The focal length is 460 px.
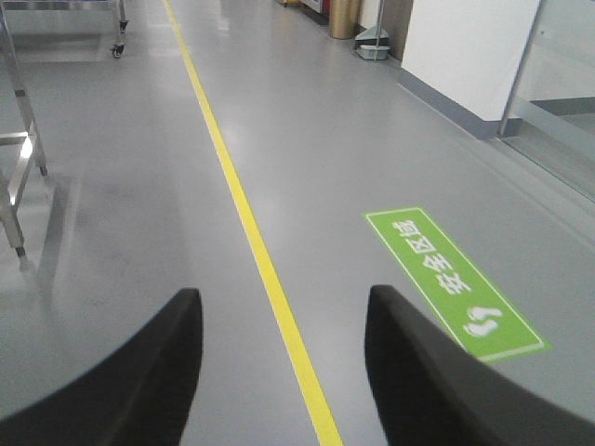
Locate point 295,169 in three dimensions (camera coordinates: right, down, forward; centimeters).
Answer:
(4.3, -15.9, 222.4)

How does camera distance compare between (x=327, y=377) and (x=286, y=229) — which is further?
(x=286, y=229)

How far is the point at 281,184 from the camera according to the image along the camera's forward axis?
2.098 metres

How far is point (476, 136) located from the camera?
2667mm

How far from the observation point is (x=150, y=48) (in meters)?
3.714

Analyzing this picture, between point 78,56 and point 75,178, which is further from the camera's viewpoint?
point 78,56

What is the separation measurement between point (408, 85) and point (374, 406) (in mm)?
2552

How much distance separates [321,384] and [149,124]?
71.64 inches

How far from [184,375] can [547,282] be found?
1.832 m

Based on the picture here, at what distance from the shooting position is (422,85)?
3.103 meters

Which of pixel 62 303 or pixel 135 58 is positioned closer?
pixel 62 303

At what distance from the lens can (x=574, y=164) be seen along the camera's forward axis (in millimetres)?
2229

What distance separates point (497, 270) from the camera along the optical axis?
66.13 inches

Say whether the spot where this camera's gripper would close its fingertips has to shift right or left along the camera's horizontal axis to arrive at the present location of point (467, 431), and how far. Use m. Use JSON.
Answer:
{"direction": "right", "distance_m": 0.025}

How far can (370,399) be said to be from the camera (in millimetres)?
1211

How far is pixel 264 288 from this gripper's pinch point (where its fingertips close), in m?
1.434

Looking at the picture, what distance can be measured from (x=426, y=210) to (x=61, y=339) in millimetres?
1456

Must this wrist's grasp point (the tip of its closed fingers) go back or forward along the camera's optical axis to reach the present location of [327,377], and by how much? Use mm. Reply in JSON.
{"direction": "forward", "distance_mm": 1136}

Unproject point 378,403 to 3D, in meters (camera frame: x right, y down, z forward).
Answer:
(0.022, 0.048, 0.110)

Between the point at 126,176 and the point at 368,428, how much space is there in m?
1.480

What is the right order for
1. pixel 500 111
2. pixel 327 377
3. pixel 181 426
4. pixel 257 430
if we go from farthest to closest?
pixel 500 111 > pixel 327 377 > pixel 257 430 > pixel 181 426

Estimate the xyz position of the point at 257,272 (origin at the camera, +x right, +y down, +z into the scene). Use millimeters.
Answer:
(-101, 245, 1594)

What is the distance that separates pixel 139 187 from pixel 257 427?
121.7cm

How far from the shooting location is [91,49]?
11.820ft

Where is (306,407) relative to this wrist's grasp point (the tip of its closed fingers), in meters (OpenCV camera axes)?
(0.051, 0.495, 1.060)

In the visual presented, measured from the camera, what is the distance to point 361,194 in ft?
6.756

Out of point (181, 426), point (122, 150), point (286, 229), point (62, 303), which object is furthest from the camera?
point (122, 150)
